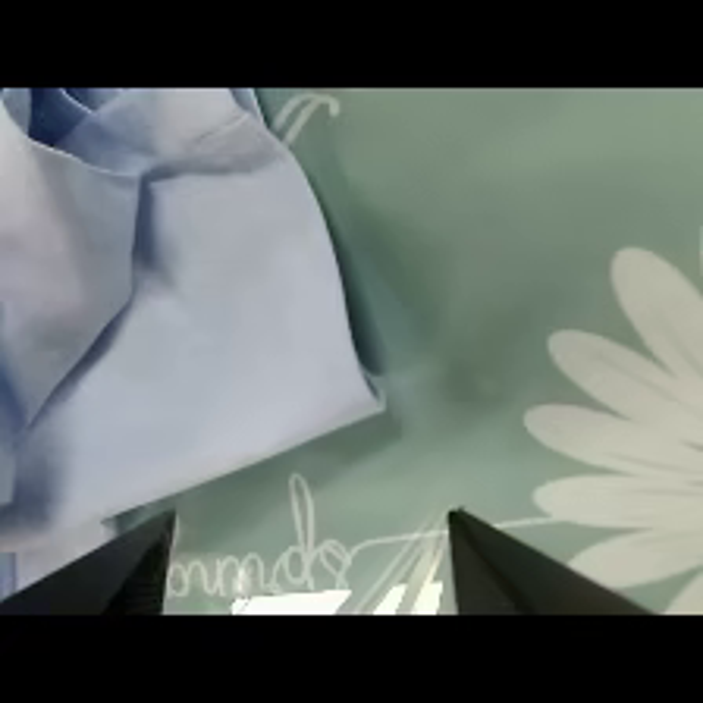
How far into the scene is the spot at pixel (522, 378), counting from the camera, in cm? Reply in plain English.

The spot at pixel (522, 378) is at a depth of 18.0 cm.

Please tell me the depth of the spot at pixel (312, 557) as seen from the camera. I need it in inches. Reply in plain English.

The camera is separated from the spot at pixel (312, 557) by 9.5 in.

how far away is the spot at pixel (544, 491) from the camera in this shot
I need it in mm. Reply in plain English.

The spot at pixel (544, 491) has a depth from the camera of 187 mm.

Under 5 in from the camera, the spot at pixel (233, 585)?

no

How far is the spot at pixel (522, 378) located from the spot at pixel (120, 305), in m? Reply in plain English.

The estimated distance from the spot at pixel (120, 305) to the spot at pixel (522, 378) is 0.131 m.

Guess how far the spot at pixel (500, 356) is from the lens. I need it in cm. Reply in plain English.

The z-distance from the camera to the spot at pixel (500, 356) is 18.1 cm.

